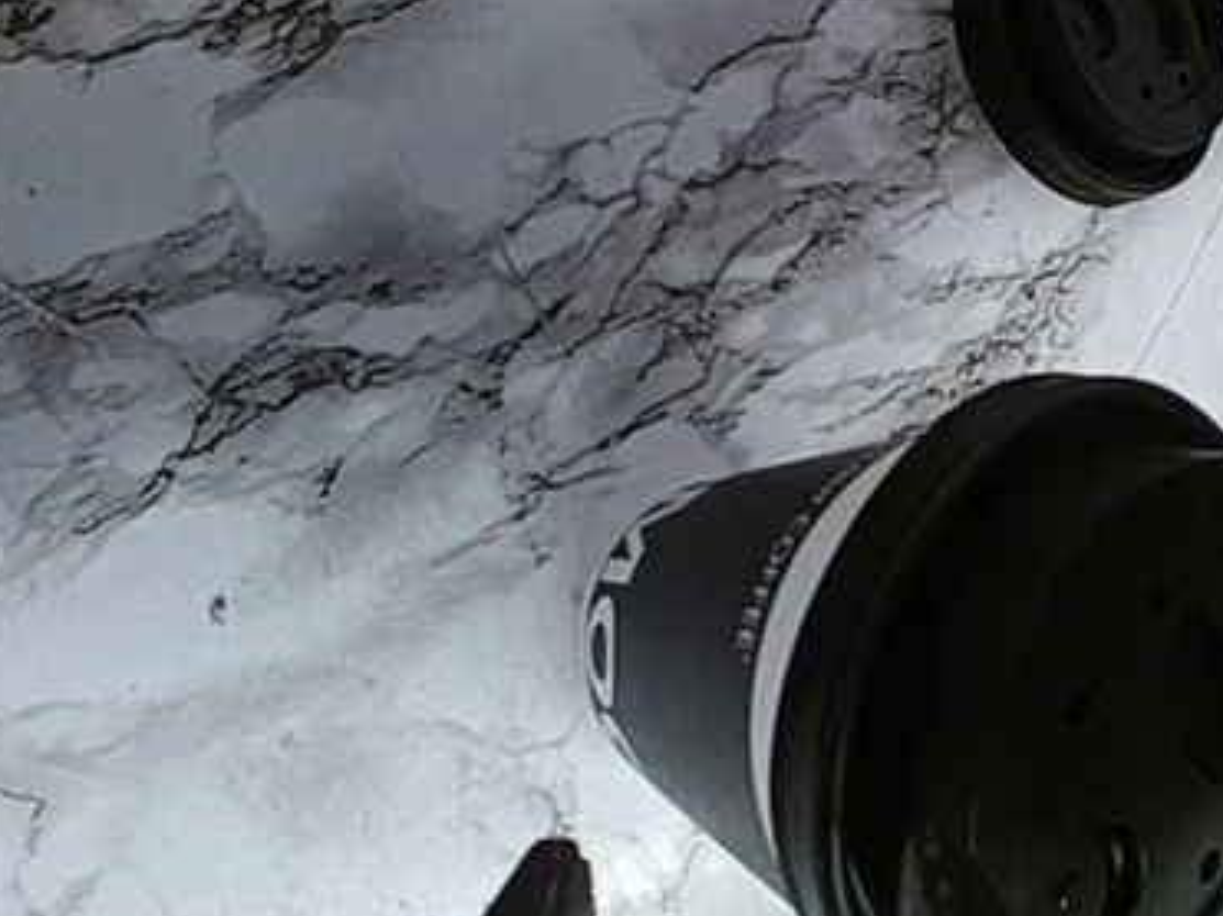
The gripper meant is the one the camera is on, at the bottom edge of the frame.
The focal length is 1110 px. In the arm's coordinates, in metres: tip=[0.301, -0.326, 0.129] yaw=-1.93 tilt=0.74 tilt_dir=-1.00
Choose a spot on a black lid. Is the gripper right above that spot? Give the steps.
Black lid: pixel (1099, 54)
Going straight down, the gripper lands at: (443, 673)
Error right in the image ≈ 0.156 m
Error up in the image ≈ 0.140 m
Image right, in the arm's axes = (cos(yaw), sin(yaw)) = (cos(-1.93), sin(-1.93)) = (-0.352, -0.936)
Image up, in the arm's axes = (-sin(yaw), cos(yaw)) = (0.936, -0.352)
Move = error right * image right + error up * image up = 0.156 * (-0.352, -0.936) + 0.140 * (0.936, -0.352) = (0.076, -0.195) m
Target = tip + move = (0.301, -0.326) + (0.076, -0.195) = (0.377, -0.521) m
Length of the move = sqrt(0.076^2 + (-0.195)^2) = 0.209 m
Lined up (within 0.02 m)? 0.209 >= 0.02, so no
